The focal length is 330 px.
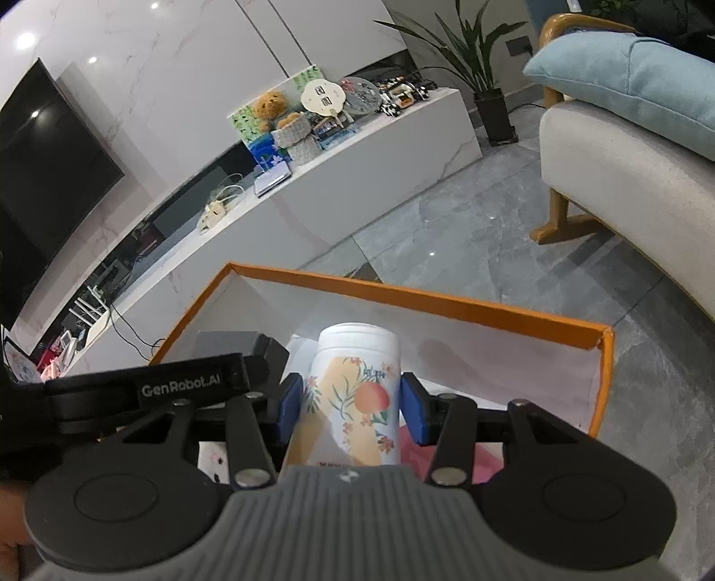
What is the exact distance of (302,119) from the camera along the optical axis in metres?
1.025

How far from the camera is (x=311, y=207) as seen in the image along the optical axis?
112.7 cm

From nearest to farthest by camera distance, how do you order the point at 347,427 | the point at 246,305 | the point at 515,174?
the point at 347,427 < the point at 246,305 < the point at 515,174

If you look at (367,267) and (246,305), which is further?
(367,267)

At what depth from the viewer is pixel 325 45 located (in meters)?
1.000

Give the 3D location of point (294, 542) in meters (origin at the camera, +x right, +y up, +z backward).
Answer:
(-0.008, -0.035, -0.038)

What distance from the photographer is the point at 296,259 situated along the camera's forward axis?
1229mm

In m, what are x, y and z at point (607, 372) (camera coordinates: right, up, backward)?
(0.090, -0.025, -0.090)

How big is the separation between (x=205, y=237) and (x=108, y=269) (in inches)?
23.28

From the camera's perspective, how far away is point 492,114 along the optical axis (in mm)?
1093

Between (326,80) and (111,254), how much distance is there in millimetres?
1185

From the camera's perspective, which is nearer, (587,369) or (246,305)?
(587,369)

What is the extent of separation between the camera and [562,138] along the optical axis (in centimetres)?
42.1

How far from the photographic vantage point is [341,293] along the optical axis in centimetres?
20.5

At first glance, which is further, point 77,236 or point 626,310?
point 77,236

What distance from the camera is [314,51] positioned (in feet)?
3.301

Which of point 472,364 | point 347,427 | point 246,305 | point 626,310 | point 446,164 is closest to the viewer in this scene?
point 347,427

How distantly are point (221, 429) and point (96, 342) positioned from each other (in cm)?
152.3

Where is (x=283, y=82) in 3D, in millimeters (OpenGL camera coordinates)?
(-251, 810, -1037)

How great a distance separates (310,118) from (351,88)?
0.213 metres

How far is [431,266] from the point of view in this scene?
3.049ft

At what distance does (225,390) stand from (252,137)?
1.246m

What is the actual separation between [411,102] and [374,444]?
4.004ft
